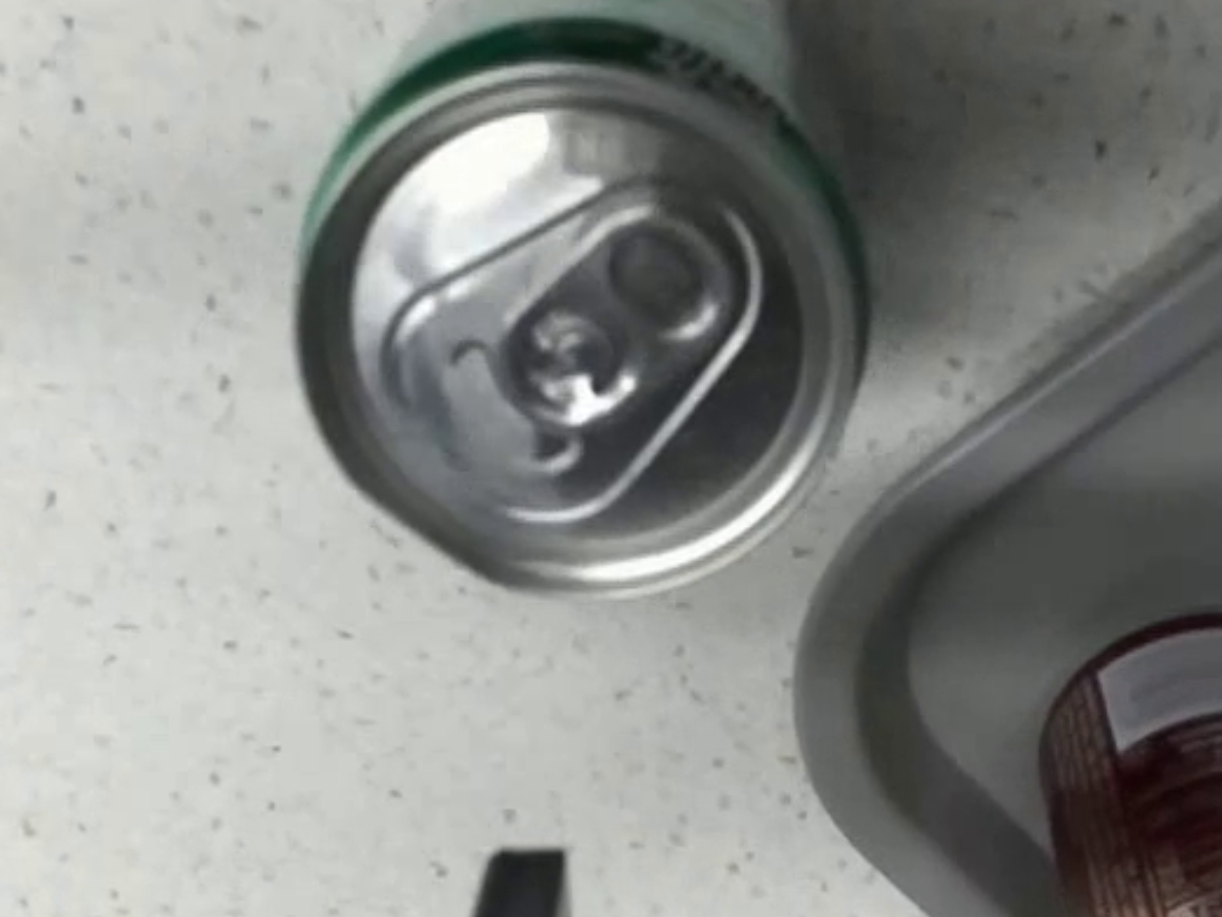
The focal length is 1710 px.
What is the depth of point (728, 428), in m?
0.166
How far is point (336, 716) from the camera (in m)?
0.318
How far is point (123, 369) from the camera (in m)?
0.279
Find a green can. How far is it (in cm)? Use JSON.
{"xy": [585, 308], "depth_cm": 16.0}
